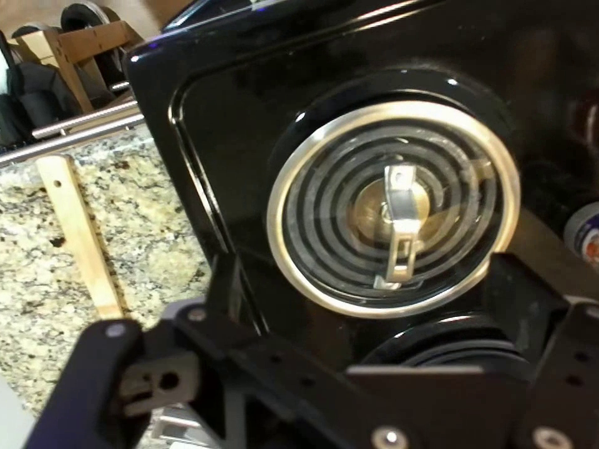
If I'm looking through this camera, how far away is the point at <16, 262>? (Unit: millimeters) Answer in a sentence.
It's 408 millimeters away.

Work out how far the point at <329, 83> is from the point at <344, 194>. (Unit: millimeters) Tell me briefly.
Straight line: 76 millimeters.

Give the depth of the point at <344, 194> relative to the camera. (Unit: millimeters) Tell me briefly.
Roughly 323 millimeters.

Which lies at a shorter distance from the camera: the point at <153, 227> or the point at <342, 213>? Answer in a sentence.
The point at <342, 213> is in front.

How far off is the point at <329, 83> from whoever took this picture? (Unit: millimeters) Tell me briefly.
About 297 millimeters from the camera.

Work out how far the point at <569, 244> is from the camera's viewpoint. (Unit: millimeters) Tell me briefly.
Roughly 355 millimeters.

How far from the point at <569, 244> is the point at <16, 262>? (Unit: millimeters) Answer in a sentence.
It's about 466 millimeters.

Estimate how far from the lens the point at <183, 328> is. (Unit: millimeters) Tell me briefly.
Roughly 108 millimeters from the viewpoint.

